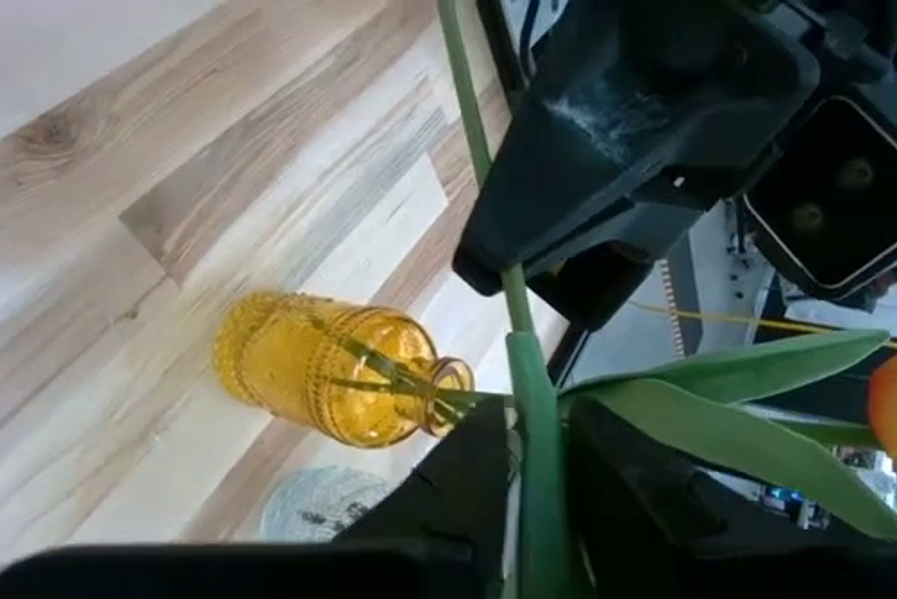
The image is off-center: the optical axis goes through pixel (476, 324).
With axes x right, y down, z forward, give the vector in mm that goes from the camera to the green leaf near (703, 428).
(54, 25, 140)
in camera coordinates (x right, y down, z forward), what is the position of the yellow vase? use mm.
(-82, 10, 257)
